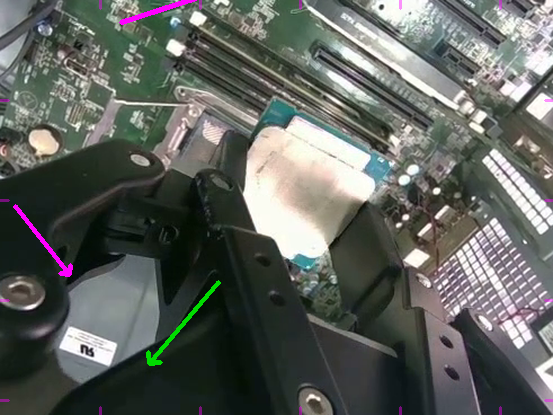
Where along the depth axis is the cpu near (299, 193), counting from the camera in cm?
about 15.1 cm
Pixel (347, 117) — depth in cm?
about 29.5 cm
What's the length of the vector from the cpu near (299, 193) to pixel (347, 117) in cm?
about 15.9 cm
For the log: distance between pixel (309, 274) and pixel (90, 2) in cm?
about 24.9 cm
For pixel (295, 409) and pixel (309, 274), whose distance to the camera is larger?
pixel (309, 274)
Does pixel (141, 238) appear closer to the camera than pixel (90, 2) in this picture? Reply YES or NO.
YES
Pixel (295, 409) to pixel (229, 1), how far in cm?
about 24.8 cm
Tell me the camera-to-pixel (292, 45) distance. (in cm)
about 27.2 cm
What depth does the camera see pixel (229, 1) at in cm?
about 25.9 cm
